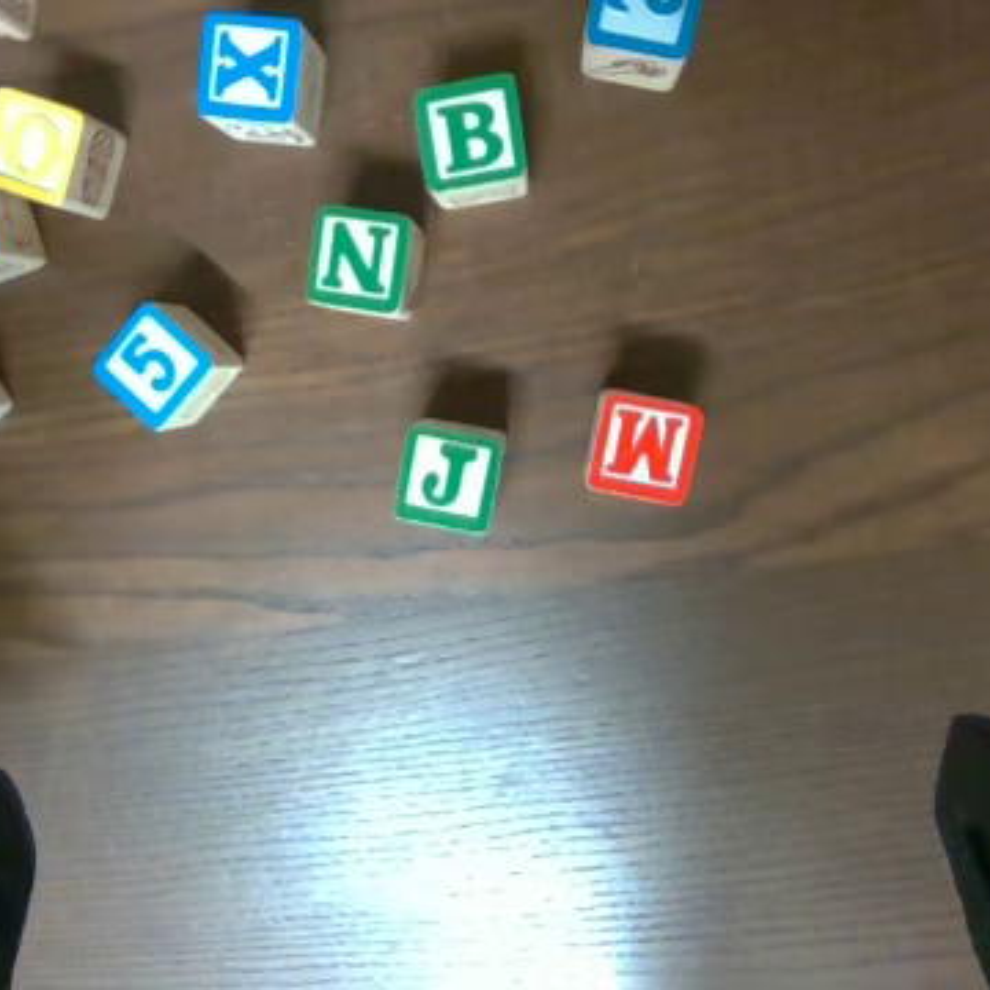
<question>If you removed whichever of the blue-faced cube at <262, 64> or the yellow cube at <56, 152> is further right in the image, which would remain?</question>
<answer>the yellow cube</answer>
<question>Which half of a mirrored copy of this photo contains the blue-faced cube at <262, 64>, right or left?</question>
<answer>right</answer>
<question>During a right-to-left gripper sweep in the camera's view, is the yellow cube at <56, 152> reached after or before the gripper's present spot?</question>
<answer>after</answer>
